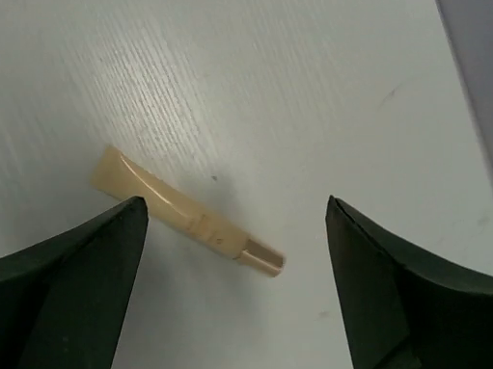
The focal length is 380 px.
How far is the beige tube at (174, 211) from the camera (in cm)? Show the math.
Real size ~ 12.8 cm
Opposite edges: (99, 163), (274, 276)
Apparent size = sqrt((274 - 99)**2 + (276 - 163)**2) = 208 px
Distance from the camera = focal length * real size / apparent size = 380 * 12.8 / 208 = 23.4 cm
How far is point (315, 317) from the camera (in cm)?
25.5
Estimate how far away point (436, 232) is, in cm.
28.2
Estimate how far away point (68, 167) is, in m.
0.21
